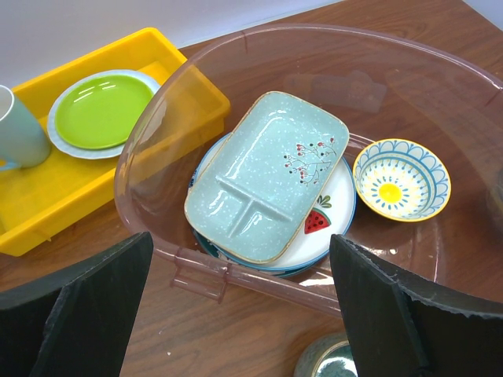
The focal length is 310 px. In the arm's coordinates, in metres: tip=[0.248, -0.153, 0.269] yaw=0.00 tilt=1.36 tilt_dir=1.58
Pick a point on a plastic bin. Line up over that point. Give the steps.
Plastic bin: at (391, 86)
Going straight down, the gripper lands at: (249, 287)
Gap right in the image ≈ 0.188 m
Gap up in the image ≈ 0.270 m
Image right, in the arm's axes = (cos(yaw), sin(yaw)) = (cos(0.00), sin(0.00)) = (1.000, 0.000)
Image up, in the arm's axes = (-sin(yaw), cos(yaw)) = (0.000, 1.000)
Move = gap right * image right + gap up * image up = 0.188 * (1.000, 0.000) + 0.270 * (0.000, 1.000) = (0.188, 0.270) m
Target = tip + move = (0.248, -0.153) + (0.188, 0.270) = (0.436, 0.117) m
Length of the move = sqrt(0.188^2 + 0.270^2) = 0.329 m
Lined up before moving (within 0.02 m)? 0.329 >= 0.02, so no
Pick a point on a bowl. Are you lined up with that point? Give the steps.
Bowl: at (402, 181)
Going straight down, the gripper lands at: (249, 287)
Gap right in the image ≈ 0.214 m
Gap up in the image ≈ 0.175 m
Image right, in the arm's axes = (cos(yaw), sin(yaw)) = (cos(0.00), sin(0.00)) = (1.000, 0.000)
Image up, in the arm's axes = (-sin(yaw), cos(yaw)) = (0.000, 1.000)
Move = gap right * image right + gap up * image up = 0.214 * (1.000, 0.000) + 0.175 * (0.000, 1.000) = (0.214, 0.175) m
Target = tip + move = (0.248, -0.153) + (0.214, 0.175) = (0.462, 0.022) m
Length of the move = sqrt(0.214^2 + 0.175^2) = 0.276 m
Lined up (within 0.02 m)? 0.276 >= 0.02, so no
